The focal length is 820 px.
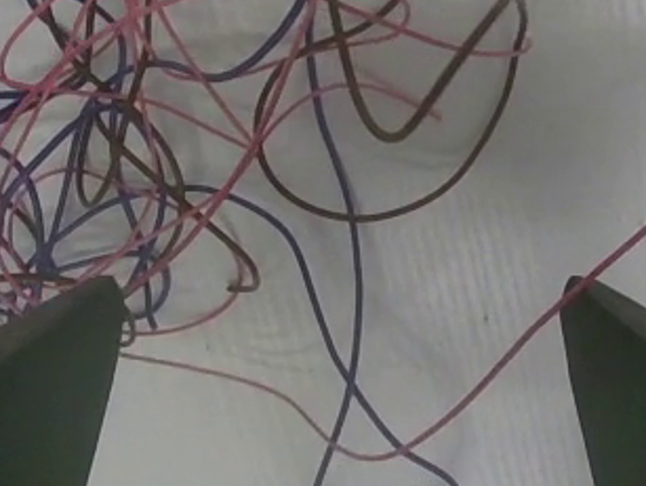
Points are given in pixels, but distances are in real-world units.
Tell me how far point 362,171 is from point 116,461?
0.430ft

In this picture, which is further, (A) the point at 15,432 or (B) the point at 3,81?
(B) the point at 3,81

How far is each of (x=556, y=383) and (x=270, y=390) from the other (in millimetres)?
84

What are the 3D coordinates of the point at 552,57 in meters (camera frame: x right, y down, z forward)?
(0.057, -0.046, 0.198)

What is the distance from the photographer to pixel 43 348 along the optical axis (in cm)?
11.1

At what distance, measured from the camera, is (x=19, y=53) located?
23.1cm

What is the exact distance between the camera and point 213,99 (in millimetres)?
222

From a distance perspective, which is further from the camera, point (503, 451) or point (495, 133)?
point (503, 451)

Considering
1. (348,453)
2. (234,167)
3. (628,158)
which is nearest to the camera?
(628,158)

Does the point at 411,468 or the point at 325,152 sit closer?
the point at 325,152

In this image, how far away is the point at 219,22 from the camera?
21.5cm

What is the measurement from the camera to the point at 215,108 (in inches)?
8.77

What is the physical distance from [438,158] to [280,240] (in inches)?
2.00

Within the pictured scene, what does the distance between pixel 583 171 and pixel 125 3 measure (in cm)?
13.0

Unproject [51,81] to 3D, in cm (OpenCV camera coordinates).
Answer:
(-7.7, -4.7, 23.1)

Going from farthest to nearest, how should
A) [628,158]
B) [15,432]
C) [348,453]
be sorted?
[348,453], [628,158], [15,432]

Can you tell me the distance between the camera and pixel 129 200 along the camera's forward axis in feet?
0.783

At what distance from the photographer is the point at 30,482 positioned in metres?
0.108

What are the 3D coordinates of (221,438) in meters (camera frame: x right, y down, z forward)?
(-0.031, 0.061, 0.259)

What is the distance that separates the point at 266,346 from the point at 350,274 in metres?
0.036

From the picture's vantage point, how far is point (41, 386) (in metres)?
0.111

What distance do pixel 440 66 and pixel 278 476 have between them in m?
0.137

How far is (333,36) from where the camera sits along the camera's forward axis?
209 mm
